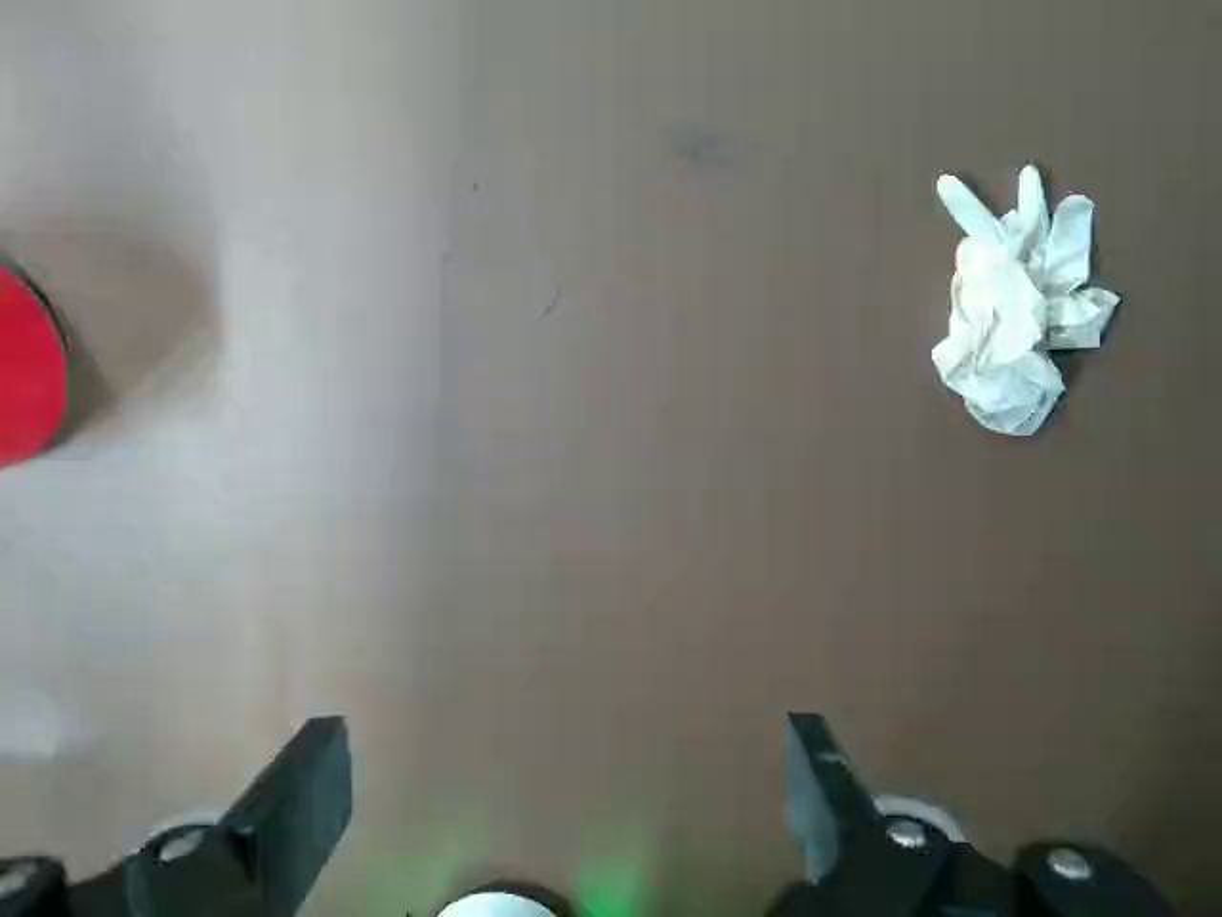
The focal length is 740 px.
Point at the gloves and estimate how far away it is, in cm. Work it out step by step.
Location: (1012, 318)
Edge pixels: (1023, 434), (1029, 165)
Span in the image = sqrt((1029 - 1023)^2 + (434 - 165)^2) = 269 px
Physical span ≈ 19.0 cm
Distance = focal length * physical span / span in the image = 740 * 19.0 / 269 = 52.3 cm
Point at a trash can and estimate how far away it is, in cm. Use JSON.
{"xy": [23, 365], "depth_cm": 53.7}
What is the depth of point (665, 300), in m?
0.547
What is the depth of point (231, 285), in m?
0.564
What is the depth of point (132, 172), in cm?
54.5
